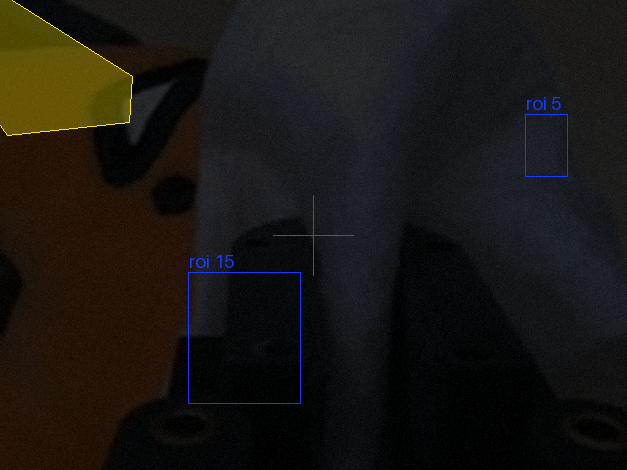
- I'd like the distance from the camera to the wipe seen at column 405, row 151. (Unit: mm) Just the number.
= 94
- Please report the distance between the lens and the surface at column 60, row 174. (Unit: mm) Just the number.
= 136
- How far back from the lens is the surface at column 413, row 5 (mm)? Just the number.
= 99
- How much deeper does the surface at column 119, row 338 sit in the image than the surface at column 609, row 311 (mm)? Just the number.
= 21
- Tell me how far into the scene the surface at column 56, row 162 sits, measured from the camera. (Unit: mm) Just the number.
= 137
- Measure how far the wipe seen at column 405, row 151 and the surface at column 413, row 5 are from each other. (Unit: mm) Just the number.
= 18
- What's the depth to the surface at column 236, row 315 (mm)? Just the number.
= 78
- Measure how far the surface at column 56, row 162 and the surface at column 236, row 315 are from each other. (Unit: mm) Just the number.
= 71
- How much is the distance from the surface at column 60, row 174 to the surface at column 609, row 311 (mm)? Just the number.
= 86
